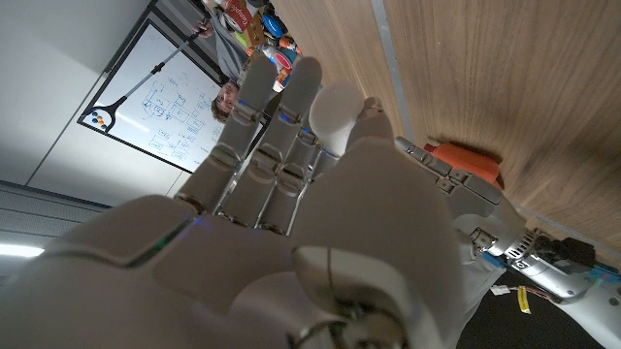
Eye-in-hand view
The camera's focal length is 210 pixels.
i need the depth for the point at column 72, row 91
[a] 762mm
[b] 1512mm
b
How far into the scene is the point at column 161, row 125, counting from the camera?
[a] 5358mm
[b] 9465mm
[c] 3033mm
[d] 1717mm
d
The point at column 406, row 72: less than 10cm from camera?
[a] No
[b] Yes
a
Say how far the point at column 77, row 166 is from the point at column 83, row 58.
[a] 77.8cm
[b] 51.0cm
a
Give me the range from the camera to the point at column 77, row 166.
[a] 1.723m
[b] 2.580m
a
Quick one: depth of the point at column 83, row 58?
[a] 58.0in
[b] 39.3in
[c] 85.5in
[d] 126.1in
a
